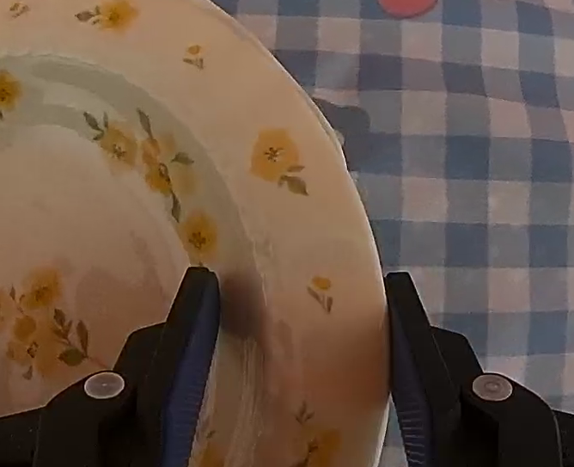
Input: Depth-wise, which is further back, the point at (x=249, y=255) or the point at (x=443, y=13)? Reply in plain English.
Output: The point at (x=443, y=13), I'd say.
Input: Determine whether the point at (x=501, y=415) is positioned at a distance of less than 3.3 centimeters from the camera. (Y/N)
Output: N.
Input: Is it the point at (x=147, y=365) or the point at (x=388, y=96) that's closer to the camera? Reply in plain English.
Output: The nearer one is the point at (x=147, y=365).
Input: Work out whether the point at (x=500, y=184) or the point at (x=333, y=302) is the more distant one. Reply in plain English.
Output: The point at (x=500, y=184), by depth.
